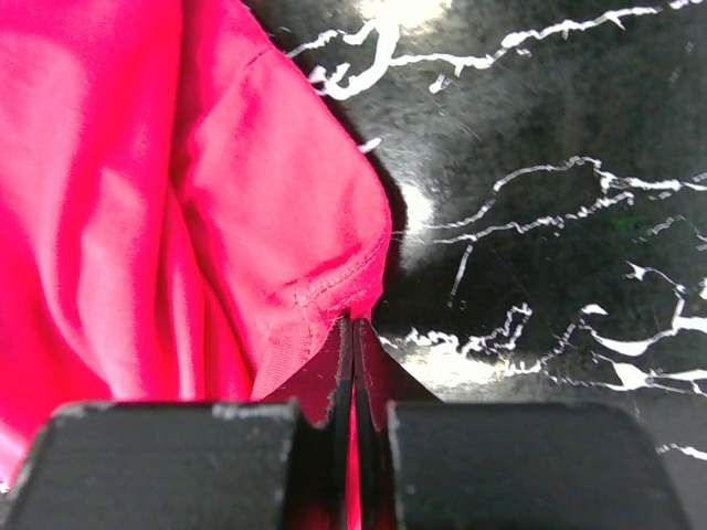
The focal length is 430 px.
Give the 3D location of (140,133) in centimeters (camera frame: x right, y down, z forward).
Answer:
(-6.7, -4.2, 13.2)

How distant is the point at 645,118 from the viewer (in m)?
0.11

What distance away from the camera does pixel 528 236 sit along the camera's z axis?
0.424ft

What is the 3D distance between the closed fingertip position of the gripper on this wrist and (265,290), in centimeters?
3.3

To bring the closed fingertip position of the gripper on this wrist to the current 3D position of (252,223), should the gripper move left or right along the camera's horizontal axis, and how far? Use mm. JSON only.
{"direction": "left", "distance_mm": 34}

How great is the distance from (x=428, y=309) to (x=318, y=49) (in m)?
0.09

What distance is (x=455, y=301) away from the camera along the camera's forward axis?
0.468ft

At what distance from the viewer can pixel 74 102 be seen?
0.404 ft

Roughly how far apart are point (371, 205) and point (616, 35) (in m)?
0.08

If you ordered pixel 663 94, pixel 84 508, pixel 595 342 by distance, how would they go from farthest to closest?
1. pixel 595 342
2. pixel 663 94
3. pixel 84 508

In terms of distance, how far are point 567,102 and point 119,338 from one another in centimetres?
15.2

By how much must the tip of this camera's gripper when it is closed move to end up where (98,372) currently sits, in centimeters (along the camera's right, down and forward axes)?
(-9.0, 1.7, 0.2)

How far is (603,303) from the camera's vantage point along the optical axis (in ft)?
0.42

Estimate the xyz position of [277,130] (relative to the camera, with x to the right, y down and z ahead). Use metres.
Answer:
(-0.025, -0.044, 0.137)

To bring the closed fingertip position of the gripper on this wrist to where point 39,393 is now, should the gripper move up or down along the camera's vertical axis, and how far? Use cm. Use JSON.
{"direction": "down", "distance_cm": 2.4}

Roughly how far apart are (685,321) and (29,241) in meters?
0.21

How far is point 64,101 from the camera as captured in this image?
4.88 inches

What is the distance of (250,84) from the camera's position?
0.13 m

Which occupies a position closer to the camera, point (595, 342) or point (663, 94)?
point (663, 94)

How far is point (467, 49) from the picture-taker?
0.392ft

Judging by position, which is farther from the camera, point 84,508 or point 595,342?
point 595,342

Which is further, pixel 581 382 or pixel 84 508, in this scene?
pixel 581 382

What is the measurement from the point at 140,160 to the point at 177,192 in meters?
0.02

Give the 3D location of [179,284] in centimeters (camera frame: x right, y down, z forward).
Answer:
(-6.0, 0.5, 14.5)

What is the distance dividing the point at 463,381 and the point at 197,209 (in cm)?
10.9

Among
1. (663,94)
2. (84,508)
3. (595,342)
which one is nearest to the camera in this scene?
(84,508)

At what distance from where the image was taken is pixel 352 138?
0.14 m
